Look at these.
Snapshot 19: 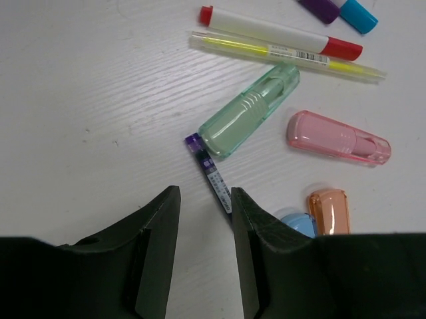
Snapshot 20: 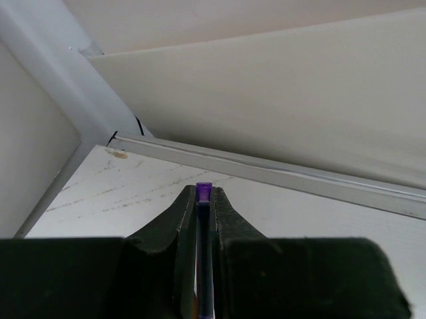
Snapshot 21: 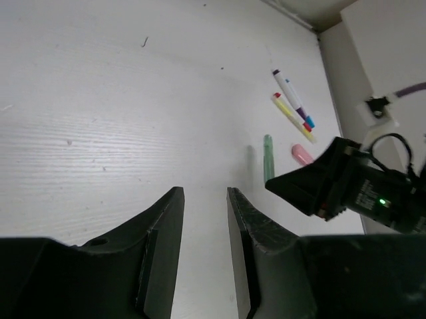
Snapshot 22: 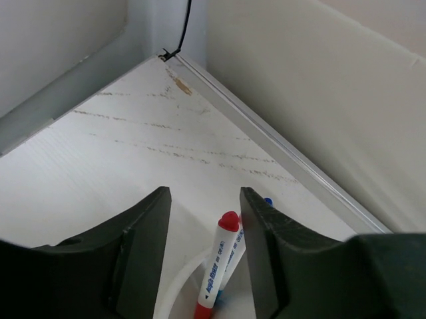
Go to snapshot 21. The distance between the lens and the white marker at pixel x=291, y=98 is 53.8 cm.
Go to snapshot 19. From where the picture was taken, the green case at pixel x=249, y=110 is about 17.4 cm away.
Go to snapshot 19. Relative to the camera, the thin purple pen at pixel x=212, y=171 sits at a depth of 17.4 cm.
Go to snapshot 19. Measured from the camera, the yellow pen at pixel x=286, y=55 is 18.3 cm away.
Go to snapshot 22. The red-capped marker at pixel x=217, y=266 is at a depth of 16.6 cm.
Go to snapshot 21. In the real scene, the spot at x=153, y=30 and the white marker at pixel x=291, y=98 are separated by 31.0 cm, point to point.
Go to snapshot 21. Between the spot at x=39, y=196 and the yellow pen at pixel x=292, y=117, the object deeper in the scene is the yellow pen at pixel x=292, y=117.
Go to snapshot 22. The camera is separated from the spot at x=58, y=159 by 26.9 cm.
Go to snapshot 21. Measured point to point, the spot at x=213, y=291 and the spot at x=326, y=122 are 49.9 cm apart.
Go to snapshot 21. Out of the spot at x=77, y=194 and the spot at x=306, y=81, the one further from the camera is the spot at x=306, y=81.
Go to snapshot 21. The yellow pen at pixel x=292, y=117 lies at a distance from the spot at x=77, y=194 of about 41.6 cm.
